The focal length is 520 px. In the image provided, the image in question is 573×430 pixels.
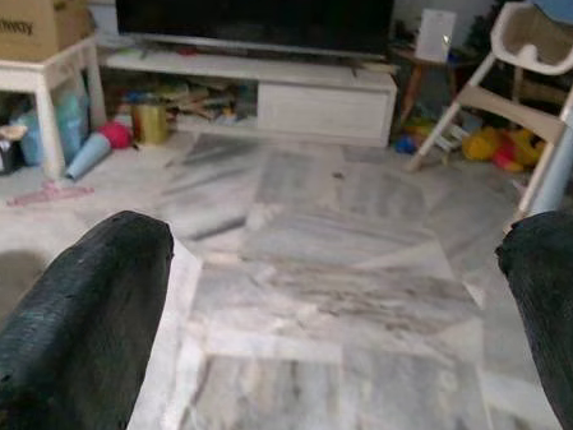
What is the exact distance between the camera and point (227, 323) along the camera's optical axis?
50.03 inches

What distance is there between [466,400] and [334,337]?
0.32m

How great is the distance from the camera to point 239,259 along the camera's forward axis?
1.49m

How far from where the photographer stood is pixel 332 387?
112.4cm

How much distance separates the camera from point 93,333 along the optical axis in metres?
0.07

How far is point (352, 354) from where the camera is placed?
3.963 feet

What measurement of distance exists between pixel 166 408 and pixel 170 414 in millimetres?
16

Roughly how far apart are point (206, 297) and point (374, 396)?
19.40 inches

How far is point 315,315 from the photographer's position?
130.8 cm

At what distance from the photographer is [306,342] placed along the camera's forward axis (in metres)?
1.23

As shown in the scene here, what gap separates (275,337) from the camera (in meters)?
1.24

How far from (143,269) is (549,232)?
0.224 feet

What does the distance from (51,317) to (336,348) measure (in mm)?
1201

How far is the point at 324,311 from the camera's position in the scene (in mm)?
1323

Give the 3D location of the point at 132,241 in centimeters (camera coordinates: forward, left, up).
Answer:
(8.4, 2.5, -0.4)

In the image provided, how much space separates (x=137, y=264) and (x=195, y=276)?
1.36 m

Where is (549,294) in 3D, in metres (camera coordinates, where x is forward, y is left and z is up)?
(0.083, -0.043, -0.013)

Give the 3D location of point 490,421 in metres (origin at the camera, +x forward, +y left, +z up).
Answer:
(1.071, -0.429, -0.434)
